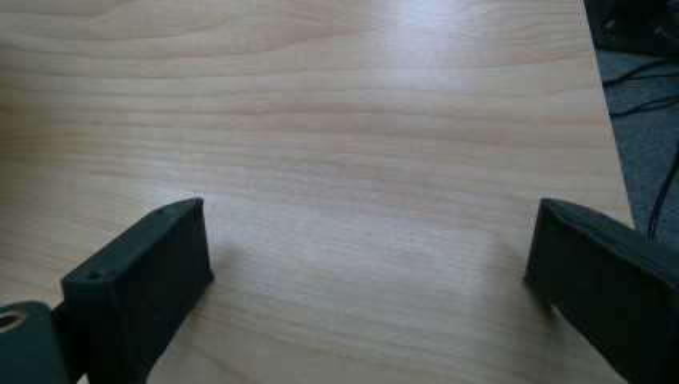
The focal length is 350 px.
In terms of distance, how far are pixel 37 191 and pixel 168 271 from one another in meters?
0.077

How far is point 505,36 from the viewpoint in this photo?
0.143m

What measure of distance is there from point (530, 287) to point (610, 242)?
0.037m

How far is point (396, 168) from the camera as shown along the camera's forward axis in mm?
115

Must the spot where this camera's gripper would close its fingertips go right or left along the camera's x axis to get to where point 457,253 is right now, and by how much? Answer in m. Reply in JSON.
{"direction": "right", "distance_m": 0.026}

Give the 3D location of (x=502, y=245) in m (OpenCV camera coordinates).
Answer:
(0.048, 0.016, 0.103)

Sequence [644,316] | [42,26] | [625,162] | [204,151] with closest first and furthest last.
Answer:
[644,316], [204,151], [42,26], [625,162]

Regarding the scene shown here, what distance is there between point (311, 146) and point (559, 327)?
0.090 metres

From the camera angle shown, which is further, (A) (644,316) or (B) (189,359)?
(B) (189,359)

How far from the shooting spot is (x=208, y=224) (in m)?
0.106

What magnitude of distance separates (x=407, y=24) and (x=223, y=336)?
13.6cm

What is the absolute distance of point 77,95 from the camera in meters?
0.130

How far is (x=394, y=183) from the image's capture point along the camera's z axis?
113 millimetres

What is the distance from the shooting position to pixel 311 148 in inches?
4.68

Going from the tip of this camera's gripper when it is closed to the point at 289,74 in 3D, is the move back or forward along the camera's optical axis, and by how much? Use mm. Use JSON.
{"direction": "forward", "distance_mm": 22}

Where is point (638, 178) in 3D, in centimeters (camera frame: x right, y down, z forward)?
(78.7, -3.5, 90.8)

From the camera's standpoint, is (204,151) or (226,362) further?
(204,151)

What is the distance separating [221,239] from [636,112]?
1.299m

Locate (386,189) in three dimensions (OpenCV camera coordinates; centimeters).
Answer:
(1.5, -0.1, 11.2)

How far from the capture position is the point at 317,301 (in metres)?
0.096

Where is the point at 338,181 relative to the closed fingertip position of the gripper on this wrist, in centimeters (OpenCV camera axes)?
(-0.9, -1.0, 0.1)

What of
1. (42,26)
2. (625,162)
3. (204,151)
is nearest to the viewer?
(204,151)

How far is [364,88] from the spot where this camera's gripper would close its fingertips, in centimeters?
4.9

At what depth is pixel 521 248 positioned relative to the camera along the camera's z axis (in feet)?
0.336

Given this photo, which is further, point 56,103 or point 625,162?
point 625,162

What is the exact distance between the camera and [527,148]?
11.9 centimetres
